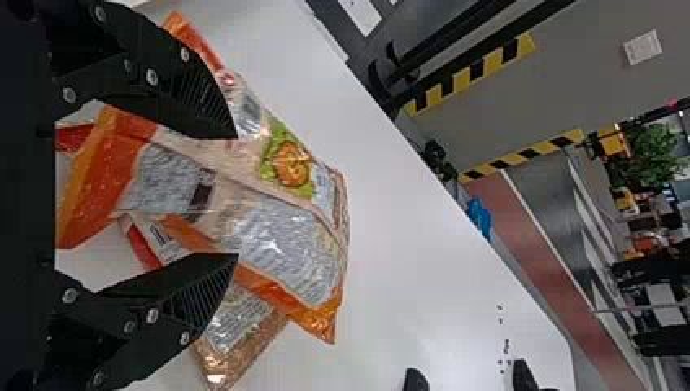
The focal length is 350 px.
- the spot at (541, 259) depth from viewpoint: 3.37 m
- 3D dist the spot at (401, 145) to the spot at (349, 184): 0.17 m
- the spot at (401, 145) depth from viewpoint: 0.62 m
